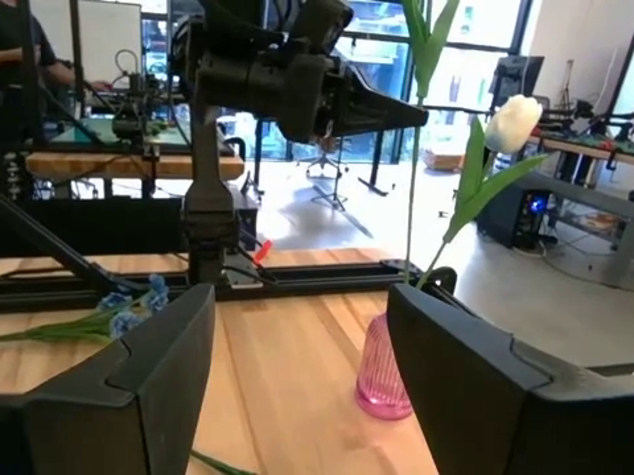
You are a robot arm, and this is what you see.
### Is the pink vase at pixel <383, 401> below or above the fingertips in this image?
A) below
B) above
A) below

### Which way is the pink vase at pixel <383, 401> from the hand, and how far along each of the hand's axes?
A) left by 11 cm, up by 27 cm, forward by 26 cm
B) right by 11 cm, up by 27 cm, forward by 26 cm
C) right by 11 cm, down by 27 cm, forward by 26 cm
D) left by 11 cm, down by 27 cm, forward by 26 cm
C) right by 11 cm, down by 27 cm, forward by 26 cm

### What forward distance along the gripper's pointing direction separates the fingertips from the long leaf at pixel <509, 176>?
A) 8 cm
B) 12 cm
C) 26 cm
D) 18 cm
C) 26 cm

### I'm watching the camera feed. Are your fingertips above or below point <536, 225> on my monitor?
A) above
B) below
B) below

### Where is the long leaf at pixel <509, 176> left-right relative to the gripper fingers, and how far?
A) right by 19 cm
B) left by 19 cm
A) right by 19 cm

